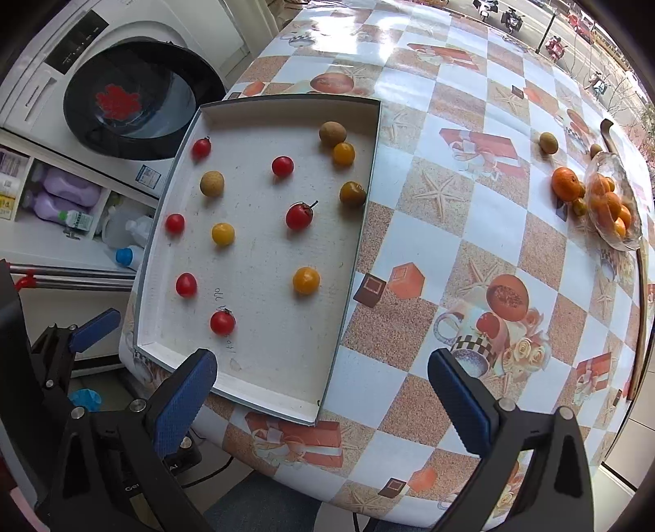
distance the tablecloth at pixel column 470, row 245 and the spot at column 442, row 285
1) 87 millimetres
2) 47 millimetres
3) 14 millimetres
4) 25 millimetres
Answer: 2) 47 millimetres
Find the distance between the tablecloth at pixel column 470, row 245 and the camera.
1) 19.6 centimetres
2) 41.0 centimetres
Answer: 1) 19.6 centimetres
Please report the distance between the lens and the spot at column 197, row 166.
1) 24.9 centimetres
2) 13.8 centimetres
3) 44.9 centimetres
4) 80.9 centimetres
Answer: 1) 24.9 centimetres
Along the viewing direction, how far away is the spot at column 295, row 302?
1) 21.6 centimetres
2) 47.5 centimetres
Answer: 1) 21.6 centimetres
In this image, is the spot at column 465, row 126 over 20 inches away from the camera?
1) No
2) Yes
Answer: 1) No
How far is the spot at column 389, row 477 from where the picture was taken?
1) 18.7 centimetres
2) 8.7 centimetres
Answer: 1) 18.7 centimetres
